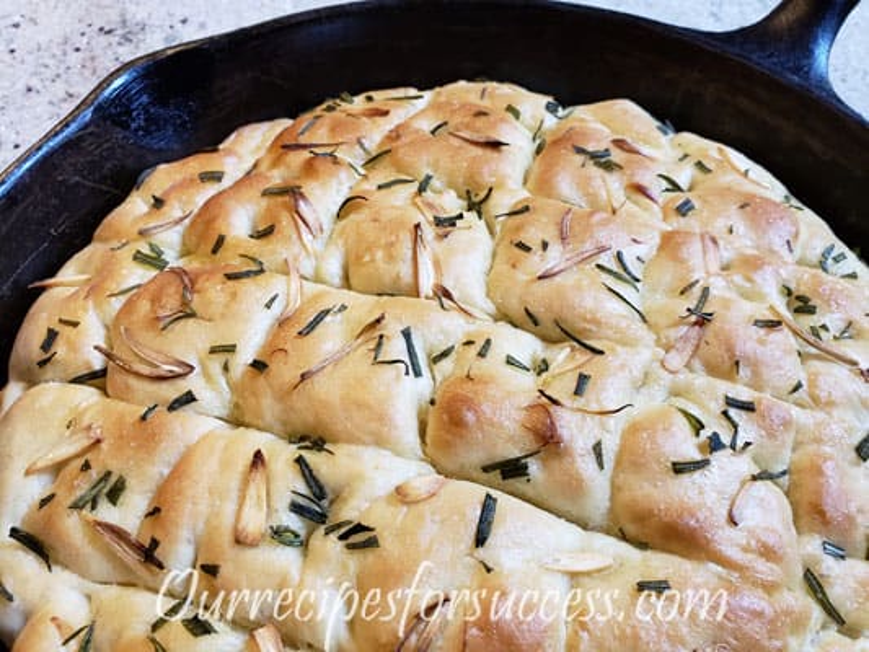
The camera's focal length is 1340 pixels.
How far back from the lens is the green herb flake at (822, 597), in cm? Just the number. -> 31.7
